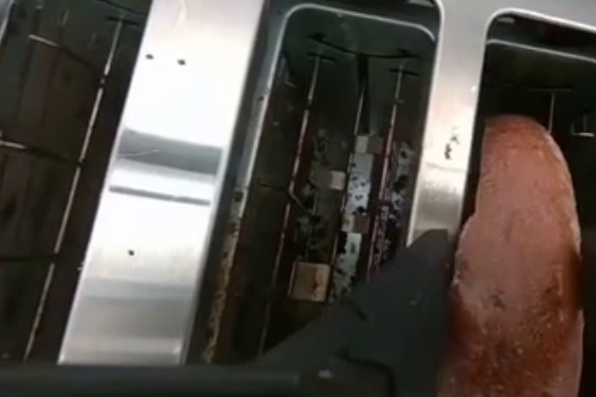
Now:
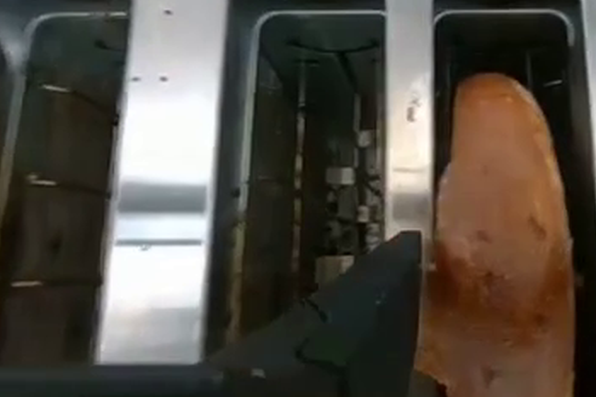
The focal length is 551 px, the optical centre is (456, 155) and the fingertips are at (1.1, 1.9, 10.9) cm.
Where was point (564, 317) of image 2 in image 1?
out of view
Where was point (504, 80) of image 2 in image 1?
[537, 129]
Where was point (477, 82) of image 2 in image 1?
[510, 124]
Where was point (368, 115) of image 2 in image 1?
[369, 119]
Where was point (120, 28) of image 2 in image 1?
out of view
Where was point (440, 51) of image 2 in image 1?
[482, 85]
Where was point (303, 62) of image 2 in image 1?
[319, 57]
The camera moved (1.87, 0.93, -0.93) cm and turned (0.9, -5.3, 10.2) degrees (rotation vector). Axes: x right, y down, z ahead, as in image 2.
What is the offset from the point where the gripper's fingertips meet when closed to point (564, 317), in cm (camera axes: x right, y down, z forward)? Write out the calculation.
In image 1: out of view, so can't triangulate
Depth ≈ 11.3 cm
Right of the camera = (x - centre x) · depth / focal length = (564 - 456) · 11.3 / 551 = 2.2 cm
Down from the camera = (y - centre y) · depth / focal length = (317 - 155) · 11.3 / 551 = 3.3 cm
Offset = (right, down, depth) - fingertips = (2.2, 3.3, 11.3) - (1.1, 1.9, 10.9) = (1.1, 1.4, 0.4) cm
Between the fingers? maybe
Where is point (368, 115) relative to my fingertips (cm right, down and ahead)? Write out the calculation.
In image 1: (369, 119)
Lens distortion: small
Corrected for the turn = (369, 119) rotated by (-0.9, 5.3, -10.2) degrees = (416, 139)
Shift in x = 416 - 368 = 48 px
Pixels from centre = 416 - 456 = -40 px
Depth = (focal length · move right - pixels from centre · move ahead) / shift = (551 · 1.87 - (-40) · (-0.93)) / 48 = (1030.37 - 37.2) / 48 = 993.17 / 48 = 20.7 cm
Right of the camera = (x - centre x) · depth / focal length = (368 - 456) · 20.7 / 551 = -3.3 cm
Down from the camera = (y - centre y) · depth / focal length = (115 - 155) · 20.7 / 551 = -1.5 cm
Offset = (right, down, depth) - fingertips = (-3.3, -1.5, 20.7) - (1.1, 1.9, 10.9) = (-4.4, -3.4, 9.8) cm
Between the fingers? no
